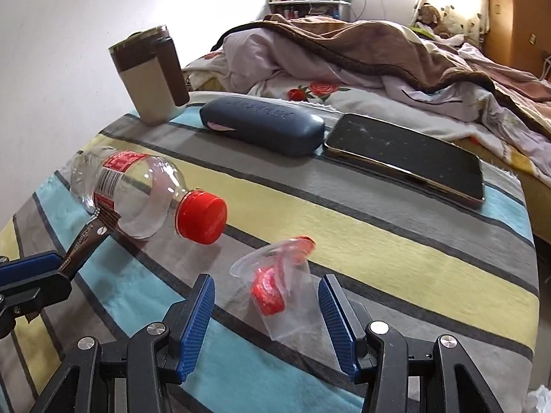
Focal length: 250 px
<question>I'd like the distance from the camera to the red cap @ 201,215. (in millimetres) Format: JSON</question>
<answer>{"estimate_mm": 133}</answer>
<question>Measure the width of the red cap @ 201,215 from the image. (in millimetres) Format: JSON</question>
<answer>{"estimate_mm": 29}</answer>
